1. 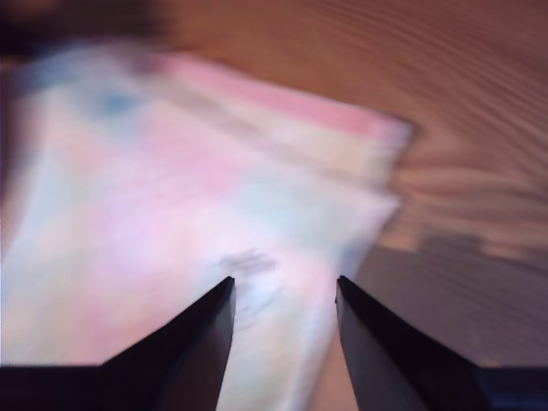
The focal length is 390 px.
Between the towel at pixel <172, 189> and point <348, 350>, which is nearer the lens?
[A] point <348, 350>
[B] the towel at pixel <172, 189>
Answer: A
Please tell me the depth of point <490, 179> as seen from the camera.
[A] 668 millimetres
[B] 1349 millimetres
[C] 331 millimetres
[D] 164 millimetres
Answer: D
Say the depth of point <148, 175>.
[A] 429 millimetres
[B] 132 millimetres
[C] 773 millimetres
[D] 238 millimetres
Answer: D
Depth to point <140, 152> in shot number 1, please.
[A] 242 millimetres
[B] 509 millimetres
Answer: A
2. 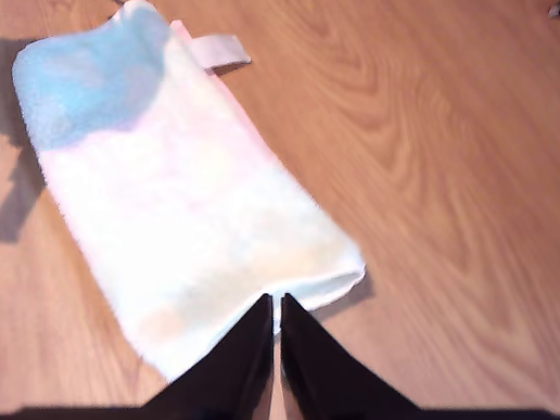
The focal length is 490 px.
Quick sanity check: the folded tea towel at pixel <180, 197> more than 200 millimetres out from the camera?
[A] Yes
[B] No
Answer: A
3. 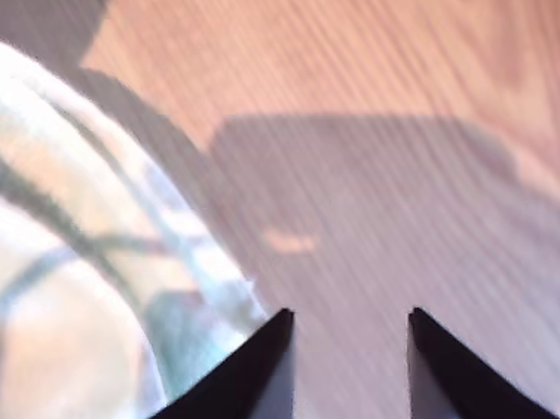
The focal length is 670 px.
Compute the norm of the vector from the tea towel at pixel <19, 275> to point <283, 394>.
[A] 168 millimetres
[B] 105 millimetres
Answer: B
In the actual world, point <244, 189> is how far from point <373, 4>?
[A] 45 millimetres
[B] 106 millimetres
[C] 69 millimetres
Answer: C
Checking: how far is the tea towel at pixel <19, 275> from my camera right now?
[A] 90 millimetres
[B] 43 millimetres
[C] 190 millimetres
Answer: C
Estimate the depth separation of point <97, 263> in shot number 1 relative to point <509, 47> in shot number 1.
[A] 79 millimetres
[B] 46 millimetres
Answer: A
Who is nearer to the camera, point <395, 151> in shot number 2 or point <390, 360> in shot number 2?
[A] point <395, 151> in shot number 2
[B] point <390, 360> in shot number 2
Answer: B
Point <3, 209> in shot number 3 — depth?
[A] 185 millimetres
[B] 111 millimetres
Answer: A
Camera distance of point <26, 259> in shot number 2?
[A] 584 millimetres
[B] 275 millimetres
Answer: B
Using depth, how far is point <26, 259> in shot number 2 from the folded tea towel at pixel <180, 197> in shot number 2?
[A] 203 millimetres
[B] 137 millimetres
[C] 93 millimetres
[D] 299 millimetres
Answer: C
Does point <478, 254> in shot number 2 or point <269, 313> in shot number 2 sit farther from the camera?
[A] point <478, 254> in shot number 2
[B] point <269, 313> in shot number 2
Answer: A
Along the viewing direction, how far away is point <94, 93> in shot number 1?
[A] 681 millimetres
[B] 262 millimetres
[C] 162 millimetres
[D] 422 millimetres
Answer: B
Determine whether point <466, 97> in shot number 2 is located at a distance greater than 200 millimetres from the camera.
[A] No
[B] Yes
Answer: B
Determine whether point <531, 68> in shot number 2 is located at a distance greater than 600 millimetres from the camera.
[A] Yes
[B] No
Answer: B
